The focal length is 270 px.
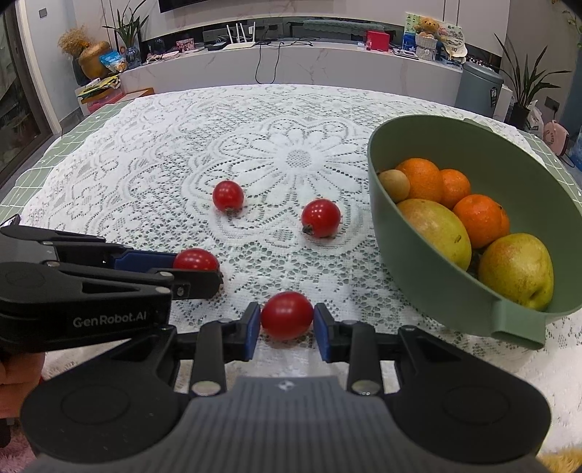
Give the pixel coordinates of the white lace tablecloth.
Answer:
(182, 145)

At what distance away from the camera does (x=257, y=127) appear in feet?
1.155

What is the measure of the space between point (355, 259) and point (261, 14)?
1904 millimetres

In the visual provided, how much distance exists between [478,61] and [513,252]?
191.9cm

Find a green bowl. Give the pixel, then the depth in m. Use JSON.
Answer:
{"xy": [418, 261], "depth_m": 0.121}

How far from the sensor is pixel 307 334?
6.66 inches

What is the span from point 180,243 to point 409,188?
191 mm

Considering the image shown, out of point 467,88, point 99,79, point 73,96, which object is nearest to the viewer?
point 467,88

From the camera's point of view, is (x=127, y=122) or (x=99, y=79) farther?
(x=99, y=79)

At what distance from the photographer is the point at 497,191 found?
0.669 feet

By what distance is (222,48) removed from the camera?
1423 millimetres

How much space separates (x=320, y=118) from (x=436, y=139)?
0.199 metres

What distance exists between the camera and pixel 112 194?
281mm

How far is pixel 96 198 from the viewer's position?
0.281 metres

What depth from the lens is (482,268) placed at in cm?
15.7

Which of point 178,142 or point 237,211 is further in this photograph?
point 178,142

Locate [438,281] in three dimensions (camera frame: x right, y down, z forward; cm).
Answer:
(7.2, 1.7, 11.4)

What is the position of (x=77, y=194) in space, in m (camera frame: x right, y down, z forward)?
(-0.289, -0.070, 0.292)

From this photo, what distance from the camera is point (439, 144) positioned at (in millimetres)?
208
